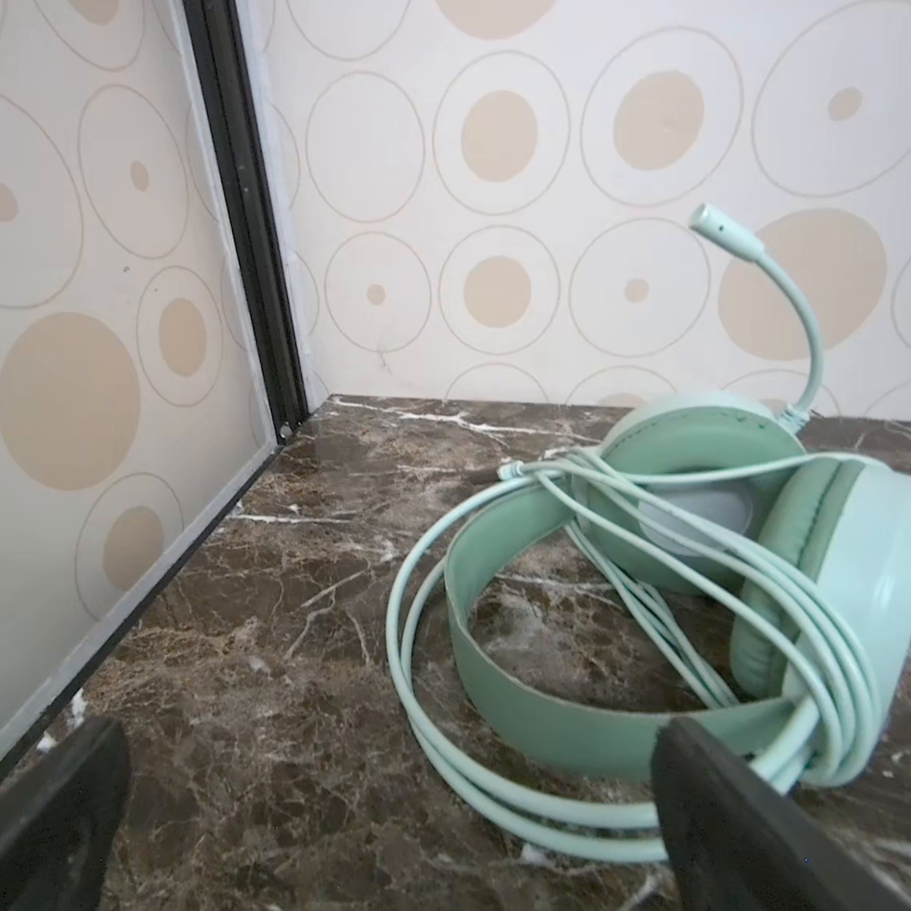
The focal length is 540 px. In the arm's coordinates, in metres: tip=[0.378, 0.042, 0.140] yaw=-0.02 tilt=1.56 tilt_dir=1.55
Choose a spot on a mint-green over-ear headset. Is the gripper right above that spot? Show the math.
Mint-green over-ear headset: at (815, 645)
Going straight down, the gripper lands: below the picture
Gap right in the picture ≈ 0.133 m
Gap up in the picture ≈ 0.062 m
Picture right, in the arm's axes = (cos(yaw), sin(yaw)) = (cos(-0.02), sin(-0.02)) = (1.000, -0.020)
Picture up, in the arm's axes = (-sin(yaw), cos(yaw)) = (0.020, 1.000)
Move = gap right × picture right + gap up × picture up = 0.133 × (1.000, -0.020) + 0.062 × (0.020, 1.000) = (0.134, 0.059) m
Target = tip + move = (0.378, 0.042) + (0.134, 0.059) = (0.512, 0.101) m
Length of the move = √(0.134² + 0.059²) = 0.146 m
Lined up (within 0.02 m)? 0.146 ≥ 0.02, so no
